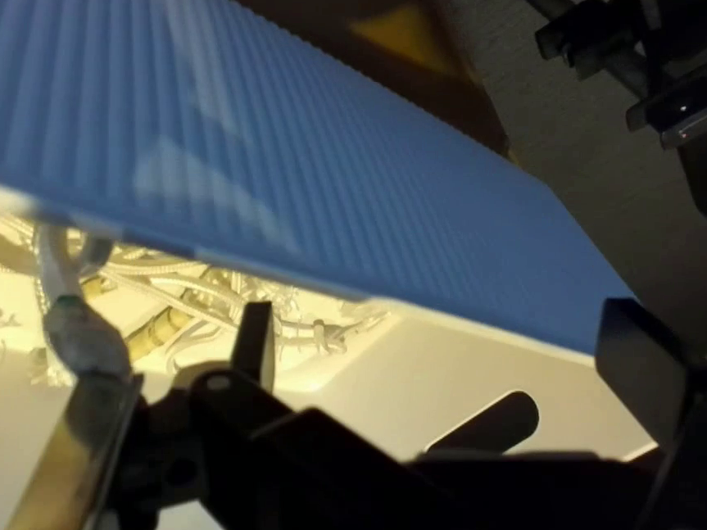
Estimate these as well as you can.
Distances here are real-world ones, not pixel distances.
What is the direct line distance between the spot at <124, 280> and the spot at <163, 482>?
~0.241 m
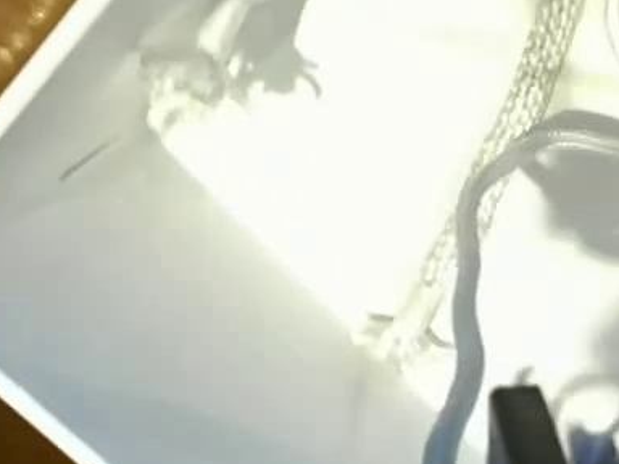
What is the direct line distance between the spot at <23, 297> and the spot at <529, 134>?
~0.182 m
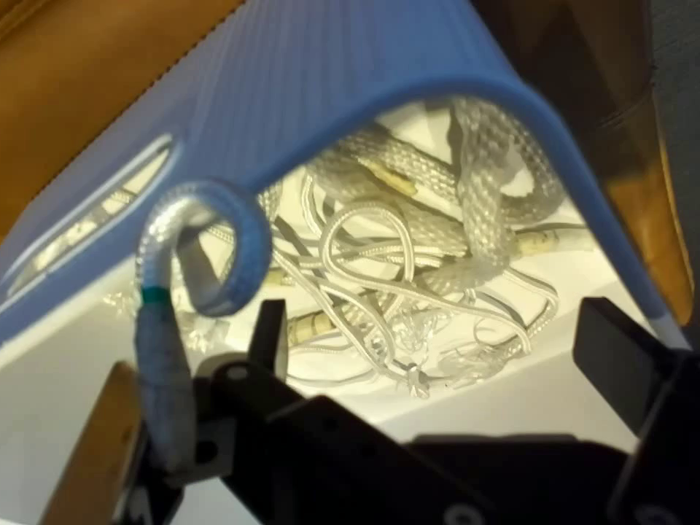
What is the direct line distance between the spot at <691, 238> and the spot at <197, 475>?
~1.751 m
